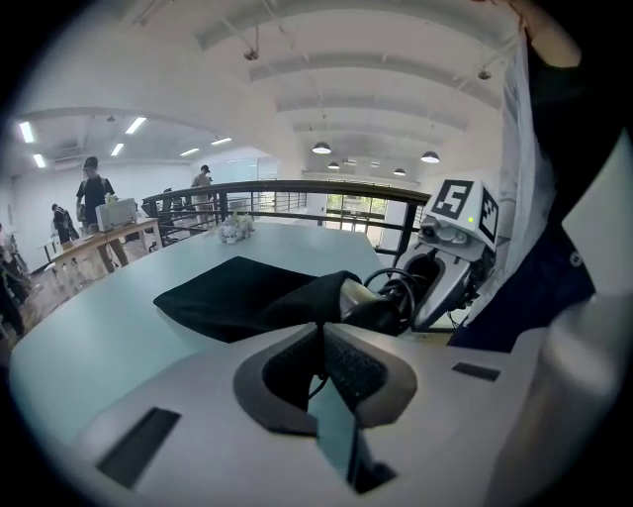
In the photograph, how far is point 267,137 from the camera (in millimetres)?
3463

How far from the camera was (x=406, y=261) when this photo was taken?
21.2 cm

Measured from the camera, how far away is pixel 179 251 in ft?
1.380

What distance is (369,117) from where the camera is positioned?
3.397 meters

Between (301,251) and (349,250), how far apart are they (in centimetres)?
17.6

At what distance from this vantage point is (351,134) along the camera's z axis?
4489 millimetres

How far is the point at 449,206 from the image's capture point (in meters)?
0.148

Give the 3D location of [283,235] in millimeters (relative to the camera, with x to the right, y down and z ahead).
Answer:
(-151, -78, 656)

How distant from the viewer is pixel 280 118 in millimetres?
3642

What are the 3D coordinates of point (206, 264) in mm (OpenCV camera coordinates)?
(-306, 34, 357)

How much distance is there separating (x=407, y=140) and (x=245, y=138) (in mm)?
4985

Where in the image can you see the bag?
(237, 292)

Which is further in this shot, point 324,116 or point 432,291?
point 324,116

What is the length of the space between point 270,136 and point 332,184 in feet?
14.001

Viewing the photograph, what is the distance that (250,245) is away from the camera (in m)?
0.513

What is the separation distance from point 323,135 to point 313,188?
5610 millimetres

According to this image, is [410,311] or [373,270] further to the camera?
[373,270]

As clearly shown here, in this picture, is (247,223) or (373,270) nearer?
(373,270)

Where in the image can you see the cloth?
[321, 315]
